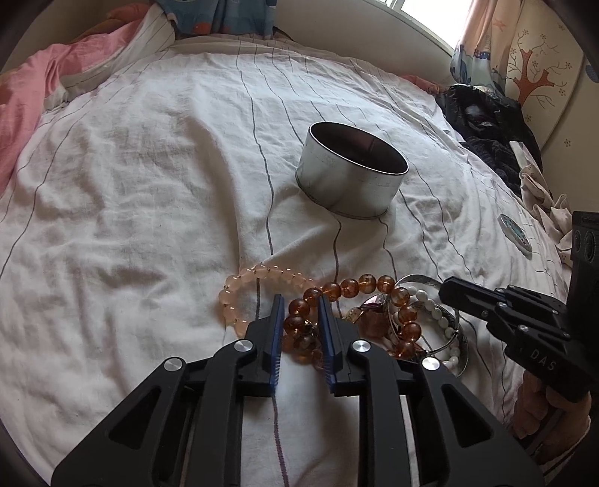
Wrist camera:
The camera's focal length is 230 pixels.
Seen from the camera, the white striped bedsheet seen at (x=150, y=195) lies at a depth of 5 inches.
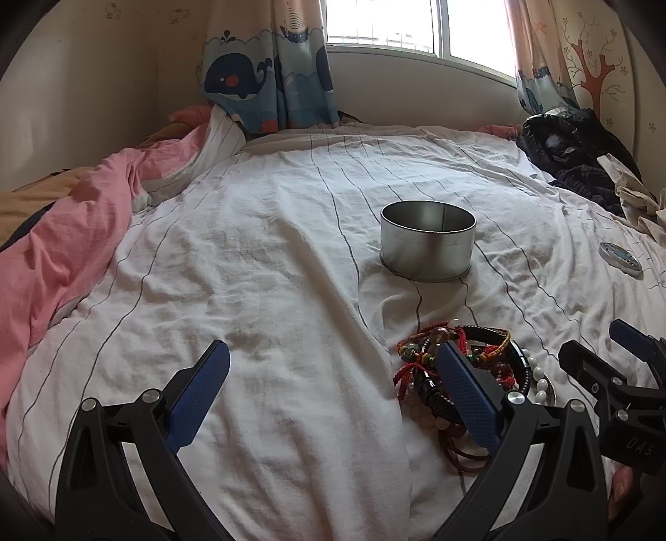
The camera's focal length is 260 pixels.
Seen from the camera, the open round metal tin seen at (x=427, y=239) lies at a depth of 8 inches.
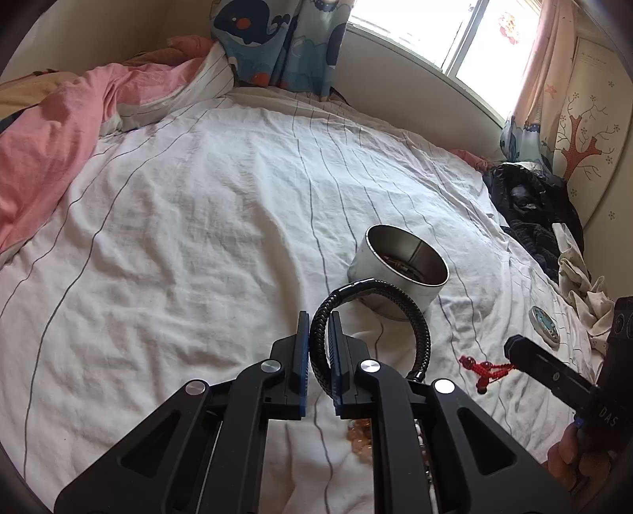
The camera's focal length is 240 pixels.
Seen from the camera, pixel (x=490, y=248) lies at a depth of 18 inches.
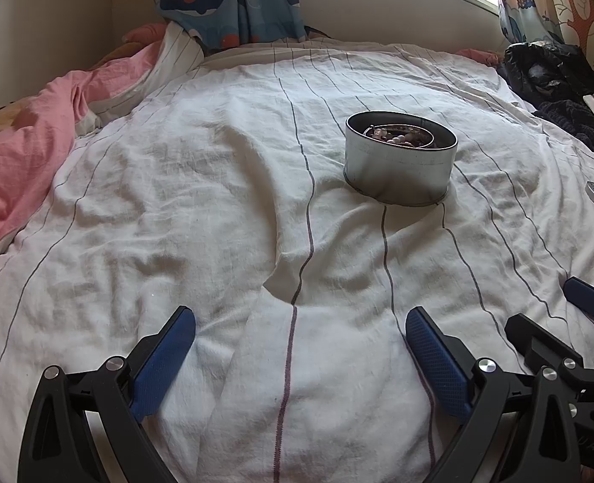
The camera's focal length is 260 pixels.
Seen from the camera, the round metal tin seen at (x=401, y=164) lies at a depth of 7 inches.
